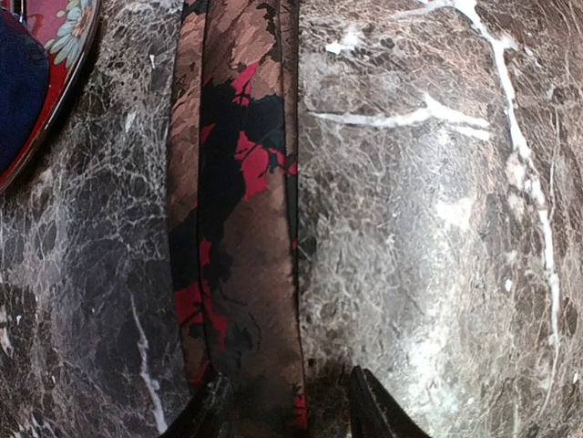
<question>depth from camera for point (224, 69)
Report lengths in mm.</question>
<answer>101</answer>
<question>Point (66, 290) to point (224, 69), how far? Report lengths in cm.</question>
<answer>11.2</answer>
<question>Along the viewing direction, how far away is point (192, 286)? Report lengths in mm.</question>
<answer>101</answer>
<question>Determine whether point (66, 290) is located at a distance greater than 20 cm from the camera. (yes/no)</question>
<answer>no</answer>
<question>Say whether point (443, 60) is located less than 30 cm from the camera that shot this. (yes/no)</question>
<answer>yes</answer>
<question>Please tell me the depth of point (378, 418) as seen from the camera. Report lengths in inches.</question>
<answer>2.5</answer>
